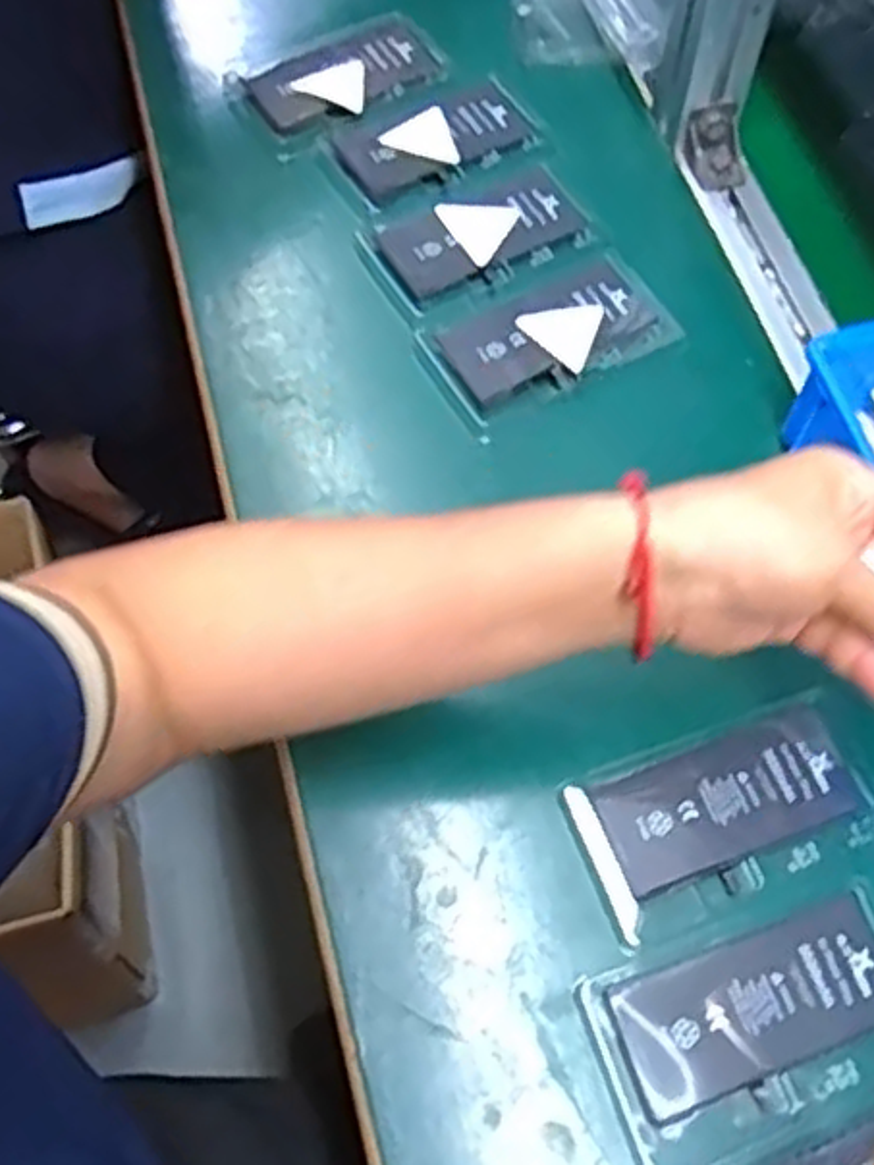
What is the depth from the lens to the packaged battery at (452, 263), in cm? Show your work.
Opposite edges: (390, 271), (568, 194)
True span across the line of sight ≈ 10.8 cm
Span in pixels = √((568 − 390)² + (271 − 194)²) = 194 px
Focal length ≈ 1110 px
Depth = focal length × true span / span in pixels = 1110 × 10.8 / 194 = 61.8 cm
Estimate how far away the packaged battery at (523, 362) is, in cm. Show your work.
Opposite edges: (450, 379), (650, 291)
True span across the line of sight ≈ 11.5 cm
Span in pixels = √((650 − 450)² + (379 − 291)²) = 219 px
Depth = focal length × true span / span in pixels = 1110 × 11.5 / 219 = 58.3 cm
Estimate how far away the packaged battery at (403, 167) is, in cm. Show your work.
Opposite edges: (345, 173), (514, 104)
True span across the line of sight ≈ 10.7 cm
Span in pixels = √((514 − 345)² + (173 − 104)²) = 183 px
Depth = focal length × true span / span in pixels = 1110 × 10.7 / 183 = 64.9 cm
